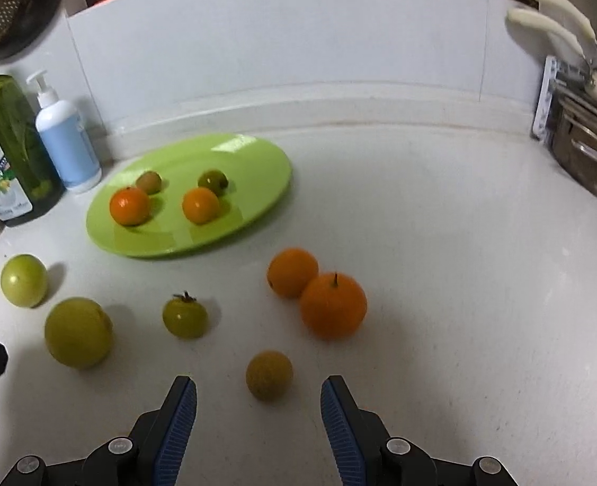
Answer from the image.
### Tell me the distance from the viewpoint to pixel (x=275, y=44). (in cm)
roughly 38 cm

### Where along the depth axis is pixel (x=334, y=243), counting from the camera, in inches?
roughly 11 in

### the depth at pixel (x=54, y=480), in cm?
roughly 5 cm

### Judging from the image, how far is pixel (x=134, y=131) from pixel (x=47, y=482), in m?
roughly 0.47 m

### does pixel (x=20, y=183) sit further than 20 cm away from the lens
yes

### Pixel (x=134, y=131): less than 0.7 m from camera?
yes

